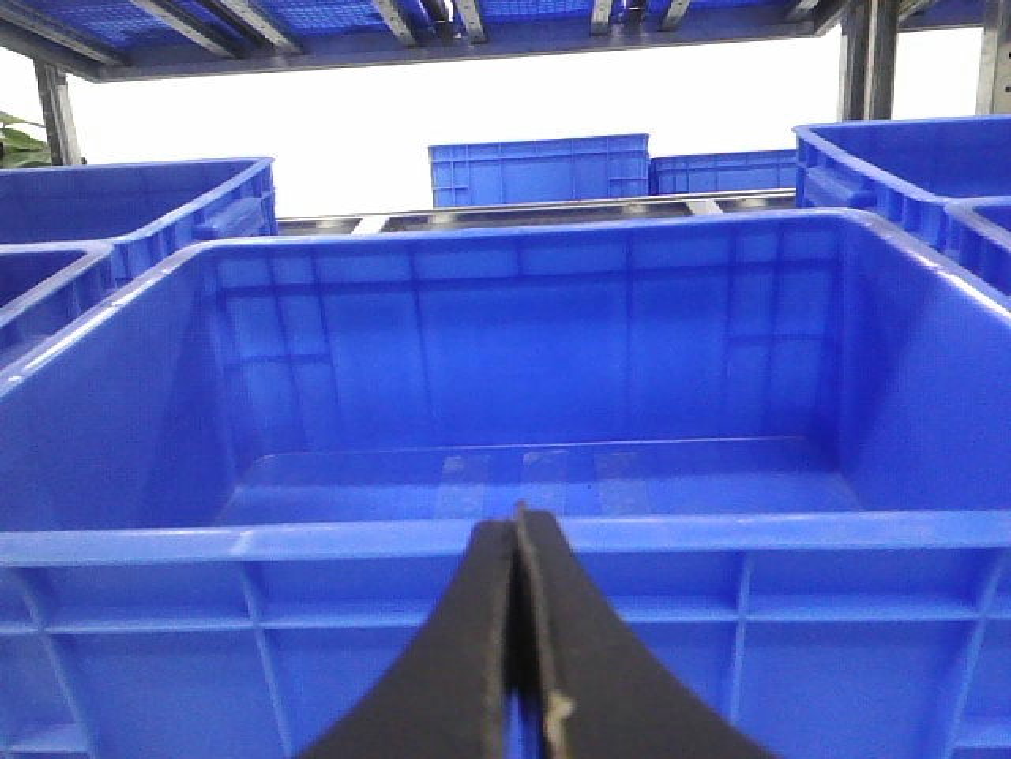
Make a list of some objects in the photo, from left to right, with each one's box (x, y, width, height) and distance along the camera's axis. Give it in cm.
- blue plastic bin: [0, 210, 1011, 549], 51.8 cm
- blue plastic bin: [0, 158, 278, 127], 82.2 cm
- blue plastic bin: [0, 242, 114, 125], 43.0 cm
- blue plastic bin: [430, 134, 219, 73], 140.5 cm
- blue plastic bin: [651, 150, 147, 44], 162.7 cm
- blue plastic bin: [795, 115, 216, 135], 75.8 cm

